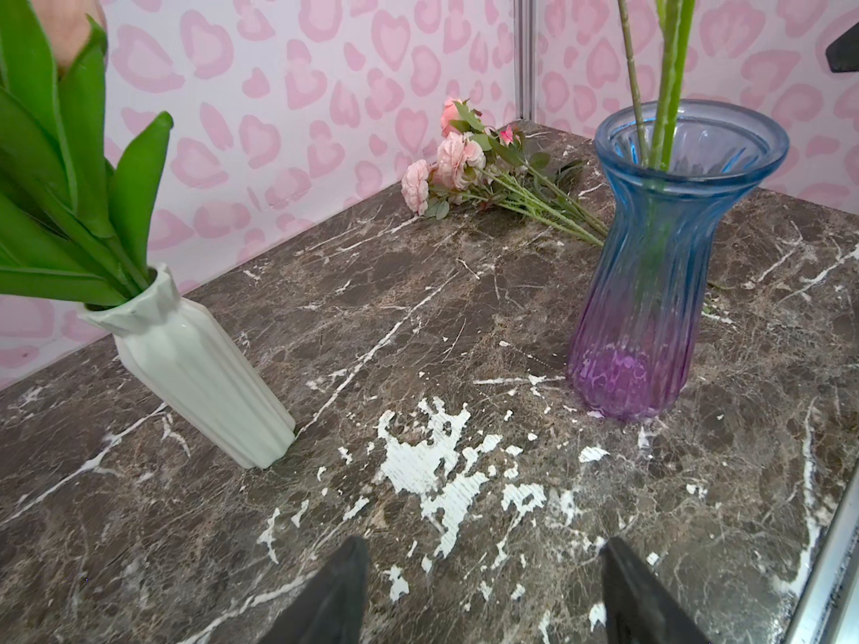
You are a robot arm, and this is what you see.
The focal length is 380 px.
**Question:** sideways move needed to align with the white ribbed vase at (x=196, y=371)? Answer in a sentence.
**Answer:** The horizontal offset in the image from the tool tip to the white ribbed vase at (x=196, y=371) is 200mm to the left.

**Question:** Along the tool's pointing axis, how far past the tip is the white ribbed vase at (x=196, y=371)? Answer in a sentence.
**Answer:** The axial distance from the jaws to the white ribbed vase at (x=196, y=371) is 167mm.

